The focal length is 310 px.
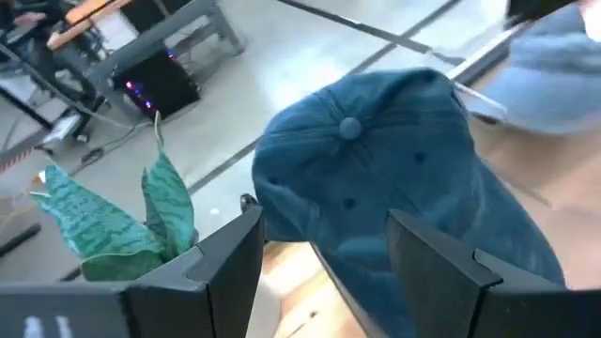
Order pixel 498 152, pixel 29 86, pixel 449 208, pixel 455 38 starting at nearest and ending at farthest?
1. pixel 449 208
2. pixel 498 152
3. pixel 455 38
4. pixel 29 86

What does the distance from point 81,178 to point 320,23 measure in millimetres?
2479

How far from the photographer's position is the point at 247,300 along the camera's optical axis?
0.282 feet

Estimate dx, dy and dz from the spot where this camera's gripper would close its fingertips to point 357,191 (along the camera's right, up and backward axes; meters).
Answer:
(0.035, 0.003, -0.141)

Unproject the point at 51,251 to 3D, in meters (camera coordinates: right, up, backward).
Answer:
(-1.716, -0.541, -2.053)

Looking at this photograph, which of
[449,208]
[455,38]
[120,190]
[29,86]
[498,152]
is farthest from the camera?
[29,86]

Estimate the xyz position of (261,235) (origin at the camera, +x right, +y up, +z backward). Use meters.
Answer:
(-0.013, -0.020, -0.099)

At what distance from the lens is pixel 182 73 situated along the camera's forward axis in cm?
249.9

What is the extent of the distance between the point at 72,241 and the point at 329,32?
106.52 inches

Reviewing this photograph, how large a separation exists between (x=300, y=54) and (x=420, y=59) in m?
1.002

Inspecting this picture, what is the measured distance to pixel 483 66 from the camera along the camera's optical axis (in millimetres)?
444

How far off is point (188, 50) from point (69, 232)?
9.817ft

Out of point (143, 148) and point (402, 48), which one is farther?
point (143, 148)

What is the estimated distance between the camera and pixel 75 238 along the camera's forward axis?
0.233 m

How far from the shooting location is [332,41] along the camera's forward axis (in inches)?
97.44

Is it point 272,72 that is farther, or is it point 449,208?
point 272,72

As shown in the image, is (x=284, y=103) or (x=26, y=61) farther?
(x=26, y=61)

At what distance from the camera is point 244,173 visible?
73.35 inches

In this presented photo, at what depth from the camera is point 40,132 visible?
3.120 meters

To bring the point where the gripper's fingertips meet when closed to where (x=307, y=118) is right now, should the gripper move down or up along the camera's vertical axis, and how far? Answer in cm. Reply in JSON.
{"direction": "up", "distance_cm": 6.2}

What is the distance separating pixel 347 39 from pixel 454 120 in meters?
2.409

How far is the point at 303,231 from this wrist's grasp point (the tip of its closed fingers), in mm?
145

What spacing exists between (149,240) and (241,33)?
11.180 feet

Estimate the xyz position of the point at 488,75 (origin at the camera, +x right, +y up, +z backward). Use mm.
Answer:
(271, 140, -439)

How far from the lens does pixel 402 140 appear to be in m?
0.244

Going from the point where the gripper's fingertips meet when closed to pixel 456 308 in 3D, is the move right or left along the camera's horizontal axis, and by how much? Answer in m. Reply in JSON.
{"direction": "right", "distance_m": 0.025}

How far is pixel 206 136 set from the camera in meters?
2.271
